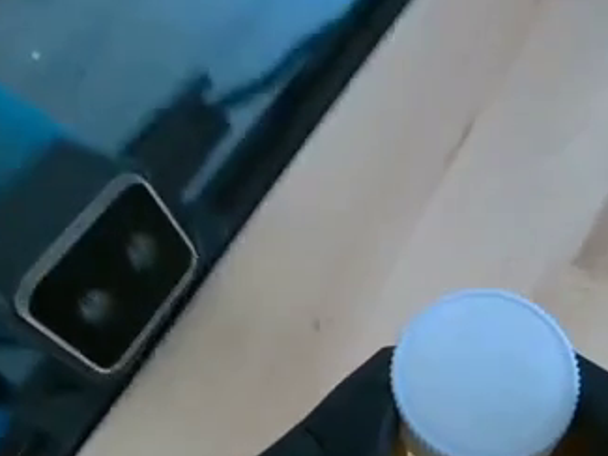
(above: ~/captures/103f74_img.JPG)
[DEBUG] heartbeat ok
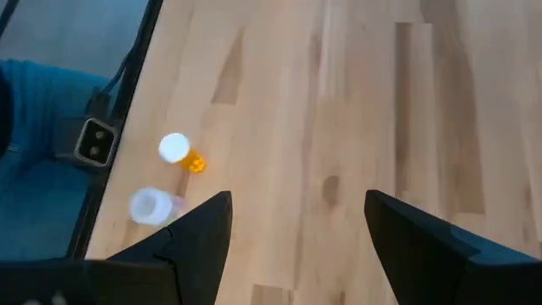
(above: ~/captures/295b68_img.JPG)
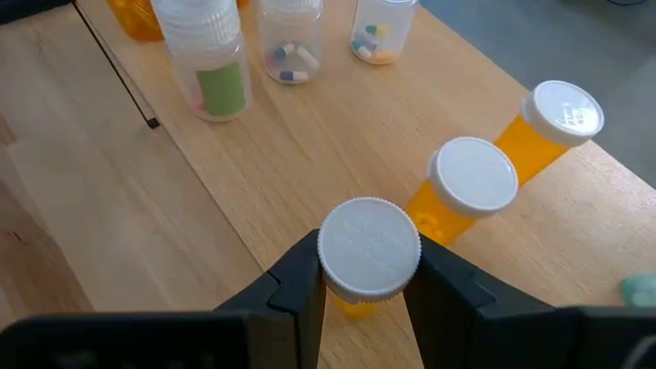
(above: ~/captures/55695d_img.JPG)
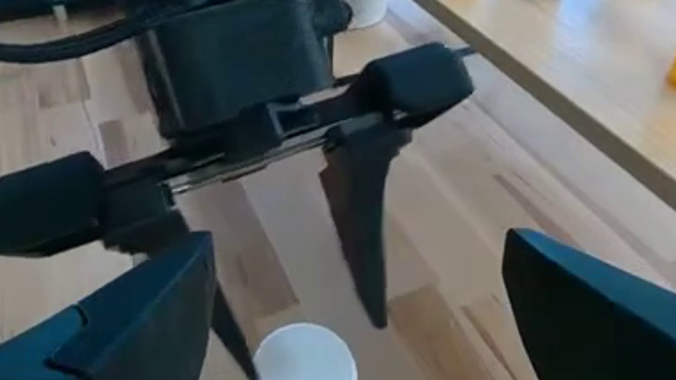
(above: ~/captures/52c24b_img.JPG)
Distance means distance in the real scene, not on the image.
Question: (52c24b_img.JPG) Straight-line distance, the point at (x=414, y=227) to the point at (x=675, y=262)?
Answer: The distance separating the point at (x=414, y=227) and the point at (x=675, y=262) is roughly 6.7 inches.

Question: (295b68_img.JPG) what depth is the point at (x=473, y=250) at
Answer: From the lens, the point at (x=473, y=250) is about 2.4 inches away.

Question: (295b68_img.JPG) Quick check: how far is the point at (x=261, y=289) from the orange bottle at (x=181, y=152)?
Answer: Measured point to point, the point at (x=261, y=289) and the orange bottle at (x=181, y=152) are 6.0 inches apart.

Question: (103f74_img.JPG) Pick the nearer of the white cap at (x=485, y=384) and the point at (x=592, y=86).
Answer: The white cap at (x=485, y=384) and the point at (x=592, y=86) differ in depth, and the closer of them is the white cap at (x=485, y=384).

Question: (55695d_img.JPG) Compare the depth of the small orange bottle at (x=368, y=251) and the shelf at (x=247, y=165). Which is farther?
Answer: Between the small orange bottle at (x=368, y=251) and the shelf at (x=247, y=165), the object deeper in the scene is the shelf.

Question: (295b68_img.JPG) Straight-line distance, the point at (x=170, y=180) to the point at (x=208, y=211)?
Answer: Measured in 3D, the distance from the point at (x=170, y=180) to the point at (x=208, y=211) is 9.6 inches.

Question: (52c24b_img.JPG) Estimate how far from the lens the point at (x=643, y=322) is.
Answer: Looking through the camera, the point at (x=643, y=322) is about 2.8 inches away.

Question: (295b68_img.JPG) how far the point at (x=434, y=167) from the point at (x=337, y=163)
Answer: The estimated distance from the point at (x=337, y=163) to the point at (x=434, y=167) is 3.9 inches.

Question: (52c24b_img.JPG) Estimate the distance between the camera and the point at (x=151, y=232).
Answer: The image puts the point at (x=151, y=232) at a depth of 7.9 inches.

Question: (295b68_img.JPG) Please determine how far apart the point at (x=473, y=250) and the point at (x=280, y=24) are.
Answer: The straight-line distance between the point at (x=473, y=250) and the point at (x=280, y=24) is 14.0 inches.

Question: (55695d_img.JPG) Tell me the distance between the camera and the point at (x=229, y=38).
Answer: The point at (x=229, y=38) sits 5.4 inches from the camera.

